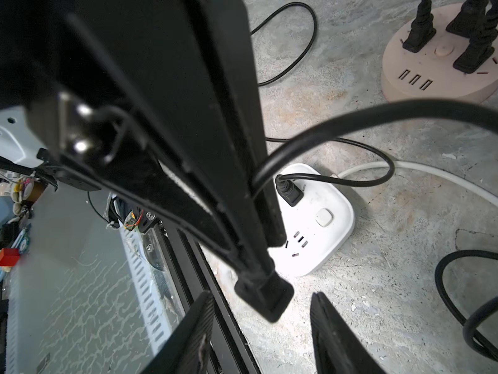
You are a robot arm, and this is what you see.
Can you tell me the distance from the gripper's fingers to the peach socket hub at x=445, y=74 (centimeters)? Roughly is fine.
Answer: 26 cm.
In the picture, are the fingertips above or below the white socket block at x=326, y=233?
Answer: Below.
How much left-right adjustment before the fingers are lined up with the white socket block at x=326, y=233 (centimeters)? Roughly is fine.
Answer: Right: 7 cm.
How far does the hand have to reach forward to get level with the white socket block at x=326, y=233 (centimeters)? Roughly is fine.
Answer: 10 cm.
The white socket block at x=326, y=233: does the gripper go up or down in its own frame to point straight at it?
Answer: Down.
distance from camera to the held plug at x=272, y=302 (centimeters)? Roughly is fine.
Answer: 9 cm.
